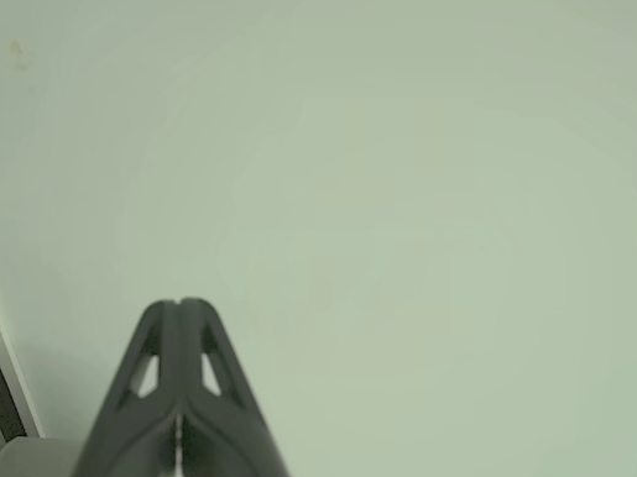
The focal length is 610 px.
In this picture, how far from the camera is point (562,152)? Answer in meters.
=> Around 0.620m
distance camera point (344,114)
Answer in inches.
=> Around 23.5in
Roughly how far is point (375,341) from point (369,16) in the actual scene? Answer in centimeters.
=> Around 36.5cm
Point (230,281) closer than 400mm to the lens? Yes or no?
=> No
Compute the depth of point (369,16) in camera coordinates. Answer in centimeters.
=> Around 55.1cm
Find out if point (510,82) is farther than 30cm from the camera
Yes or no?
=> Yes
